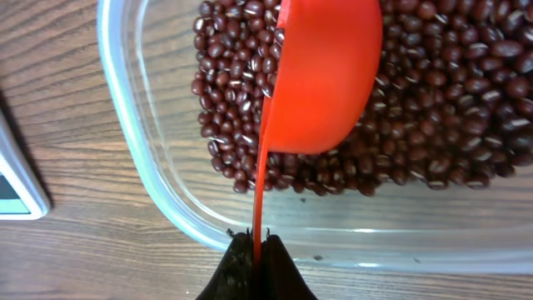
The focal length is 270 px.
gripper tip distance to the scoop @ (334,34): 3 in
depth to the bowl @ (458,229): 6 in
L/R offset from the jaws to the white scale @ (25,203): Left by 8 in
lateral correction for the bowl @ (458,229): Right
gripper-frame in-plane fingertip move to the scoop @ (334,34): Right by 1 in and up by 3 in
